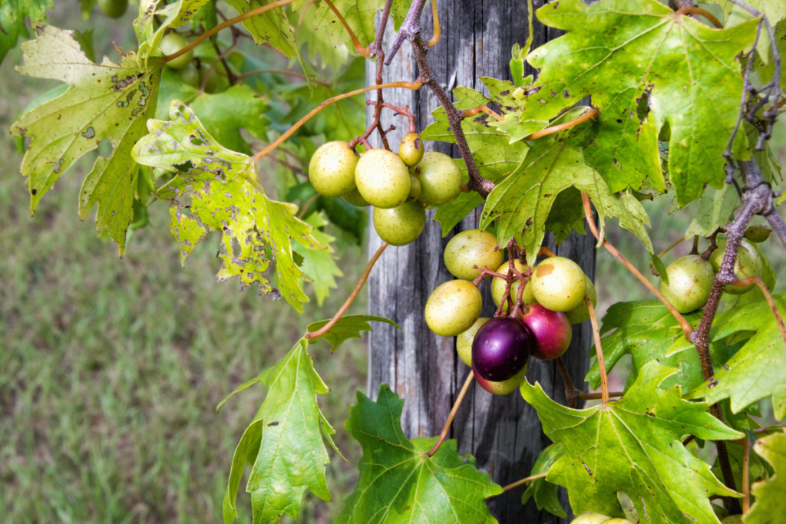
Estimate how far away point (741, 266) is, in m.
0.566
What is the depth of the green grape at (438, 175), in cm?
54.6
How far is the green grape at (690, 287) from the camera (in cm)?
57.6
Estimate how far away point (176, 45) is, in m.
0.743
